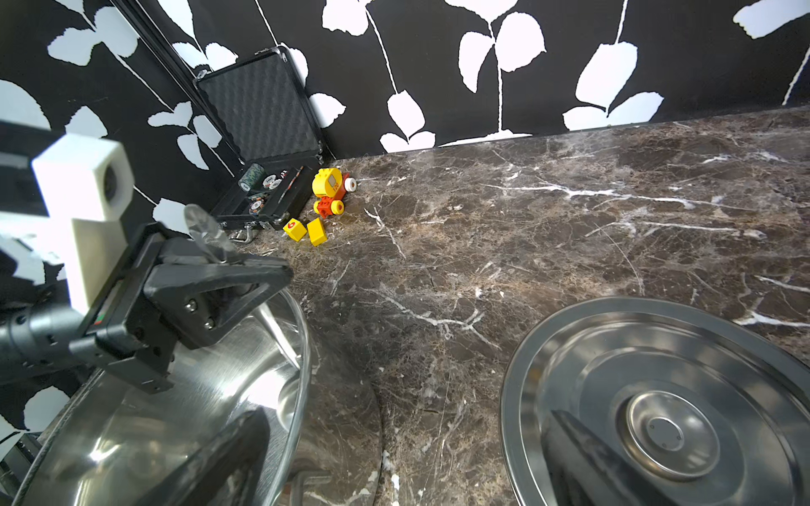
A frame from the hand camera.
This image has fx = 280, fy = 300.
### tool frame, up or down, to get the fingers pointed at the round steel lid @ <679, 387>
down

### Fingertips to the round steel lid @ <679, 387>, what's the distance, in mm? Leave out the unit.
292

